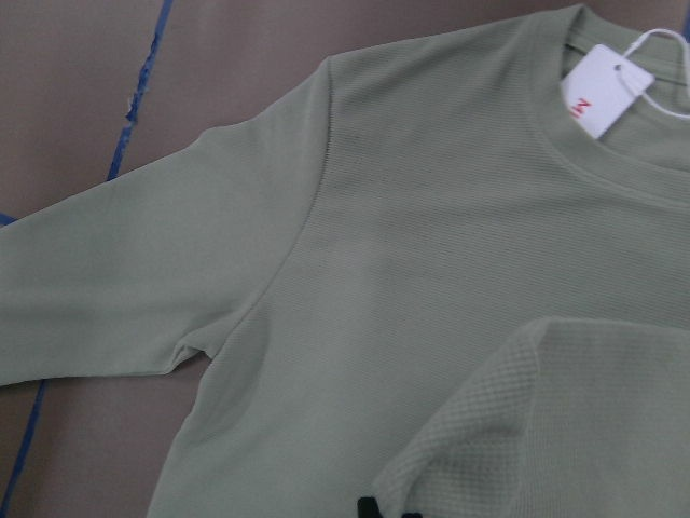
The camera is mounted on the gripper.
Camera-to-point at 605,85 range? 30.5 cm
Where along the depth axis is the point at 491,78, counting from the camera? 32.9 cm
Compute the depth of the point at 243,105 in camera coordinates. 39.4 cm
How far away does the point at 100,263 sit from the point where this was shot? 42.0 cm
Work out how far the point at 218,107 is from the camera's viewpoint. 40.2 cm
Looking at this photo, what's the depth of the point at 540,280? 30.1 cm
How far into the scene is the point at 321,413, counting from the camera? 33.3 cm
